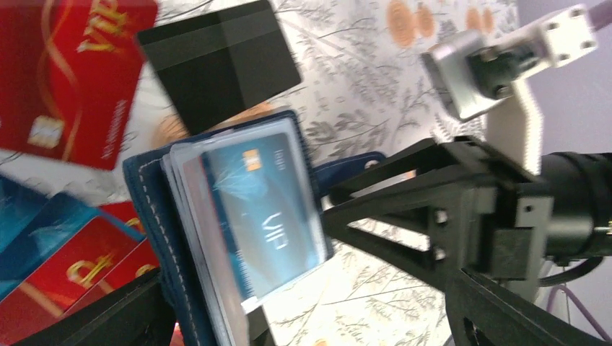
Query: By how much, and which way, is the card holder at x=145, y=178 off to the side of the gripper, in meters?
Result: 0.044 meters to the left
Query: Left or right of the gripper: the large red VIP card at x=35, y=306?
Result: left
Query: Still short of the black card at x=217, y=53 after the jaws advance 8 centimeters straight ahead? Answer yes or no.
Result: yes
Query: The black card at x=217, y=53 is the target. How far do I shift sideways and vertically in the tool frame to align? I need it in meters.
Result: 0.052 meters to the left, 0.058 meters up
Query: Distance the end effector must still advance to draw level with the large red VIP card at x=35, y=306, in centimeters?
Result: 1.4 centimeters
